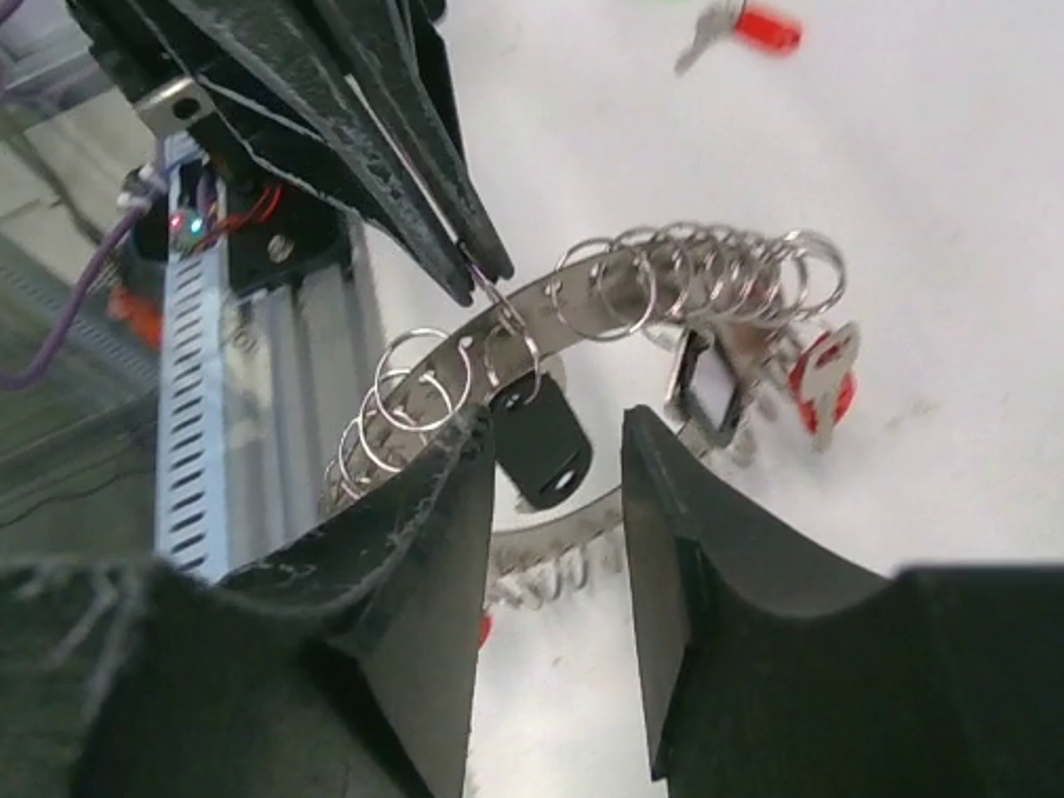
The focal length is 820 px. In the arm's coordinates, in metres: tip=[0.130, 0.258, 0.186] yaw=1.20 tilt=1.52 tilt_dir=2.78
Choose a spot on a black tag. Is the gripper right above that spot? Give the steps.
Black tag: at (546, 451)
Spot straight below the gripper: (690, 661)
Gap right in the picture ~ -0.014 m
Gap up in the picture ~ 0.016 m
Picture right, in the arm's axes = (cos(yaw), sin(yaw)) = (cos(1.20), sin(1.20)) = (0.362, 0.932)
Picture up, in the arm's axes = (-sin(yaw), cos(yaw)) = (-0.932, 0.362)
Move = gap right * picture right + gap up * picture up = -0.014 * (0.362, 0.932) + 0.016 * (-0.932, 0.362) = (-0.020, -0.007) m
Target = tip + move = (0.130, 0.258) + (-0.020, -0.007) = (0.110, 0.251) m
Length of the move = sqrt((-0.020)**2 + (-0.007)**2) = 0.021 m
Lined up (within 0.02 m)? 0.021 >= 0.02, so no
